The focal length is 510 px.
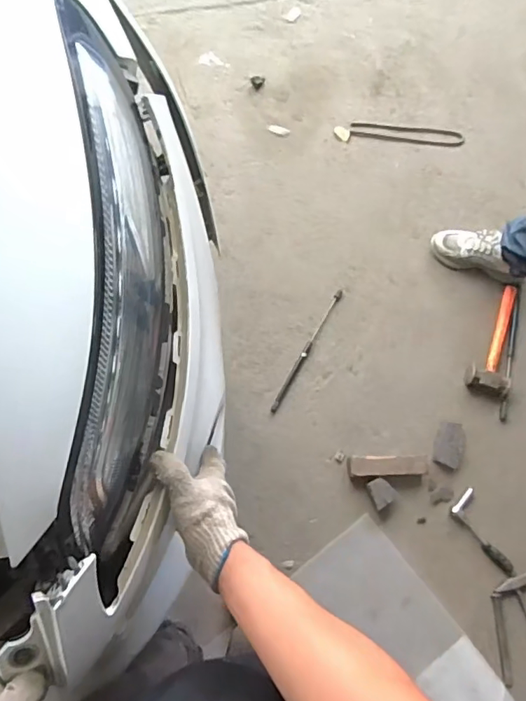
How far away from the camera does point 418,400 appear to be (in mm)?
1385

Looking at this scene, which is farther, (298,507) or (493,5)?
(493,5)

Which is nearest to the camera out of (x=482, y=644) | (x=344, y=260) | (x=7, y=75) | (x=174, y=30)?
(x=7, y=75)

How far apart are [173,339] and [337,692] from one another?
35.4 cm

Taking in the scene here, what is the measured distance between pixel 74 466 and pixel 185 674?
251 millimetres

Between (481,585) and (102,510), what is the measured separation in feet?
3.77

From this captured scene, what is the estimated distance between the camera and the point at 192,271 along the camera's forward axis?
571mm

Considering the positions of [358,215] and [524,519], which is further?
[358,215]

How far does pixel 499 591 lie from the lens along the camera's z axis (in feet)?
4.17

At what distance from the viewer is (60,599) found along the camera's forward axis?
0.41 m

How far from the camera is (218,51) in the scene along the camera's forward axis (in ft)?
5.48

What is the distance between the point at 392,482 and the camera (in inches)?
52.43

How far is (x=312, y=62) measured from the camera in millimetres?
1677

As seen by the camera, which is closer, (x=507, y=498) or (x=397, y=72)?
(x=507, y=498)

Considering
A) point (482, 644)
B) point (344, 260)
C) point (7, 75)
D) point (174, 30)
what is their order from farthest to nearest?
point (174, 30) > point (344, 260) > point (482, 644) > point (7, 75)

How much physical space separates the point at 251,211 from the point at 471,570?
1.13m

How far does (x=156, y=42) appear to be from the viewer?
165.4 centimetres

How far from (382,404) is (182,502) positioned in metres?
0.98

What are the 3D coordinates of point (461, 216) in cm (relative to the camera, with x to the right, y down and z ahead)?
(58.4, -39.4, 155.9)

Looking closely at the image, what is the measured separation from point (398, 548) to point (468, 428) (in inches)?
14.63

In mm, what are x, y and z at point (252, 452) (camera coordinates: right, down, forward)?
(-30, 268, 1303)

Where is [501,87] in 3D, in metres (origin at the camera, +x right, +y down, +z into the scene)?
(0.775, -0.857, 1.739)

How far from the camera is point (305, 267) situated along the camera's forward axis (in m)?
1.48
